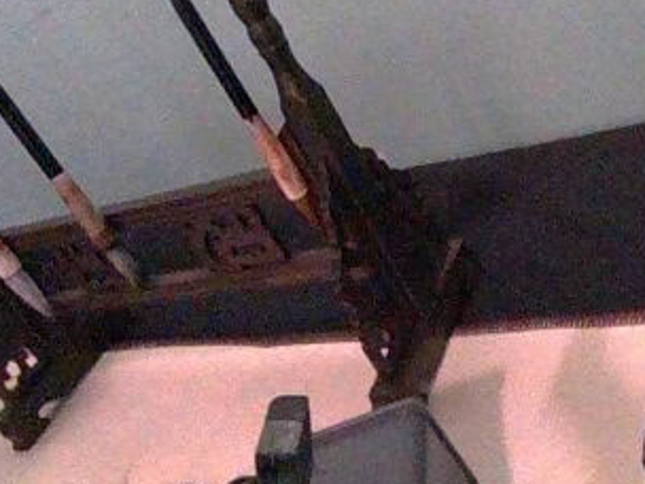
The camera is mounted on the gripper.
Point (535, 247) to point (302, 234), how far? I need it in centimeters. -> ~11.3 centimeters
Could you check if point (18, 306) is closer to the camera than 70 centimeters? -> Yes
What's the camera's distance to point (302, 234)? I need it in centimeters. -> ~38.6 centimeters
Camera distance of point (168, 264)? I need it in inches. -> ~17.9 inches
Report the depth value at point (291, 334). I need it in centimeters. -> ~45.6 centimeters
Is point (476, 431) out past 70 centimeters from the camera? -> No
